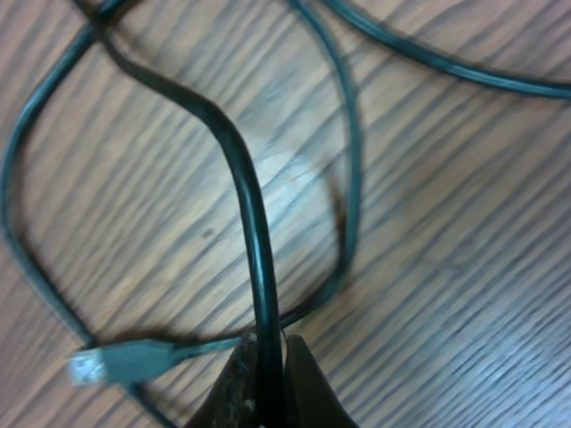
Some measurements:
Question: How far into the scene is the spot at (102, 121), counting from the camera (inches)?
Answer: 5.7 in.

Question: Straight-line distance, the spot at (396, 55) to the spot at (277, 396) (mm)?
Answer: 104 mm.

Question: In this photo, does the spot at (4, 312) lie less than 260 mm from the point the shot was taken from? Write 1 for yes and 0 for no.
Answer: 1

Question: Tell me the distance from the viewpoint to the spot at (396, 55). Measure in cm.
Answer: 12.1 cm.

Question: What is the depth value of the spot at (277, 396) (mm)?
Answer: 73 mm.

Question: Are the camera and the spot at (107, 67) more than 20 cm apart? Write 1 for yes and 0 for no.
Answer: 0

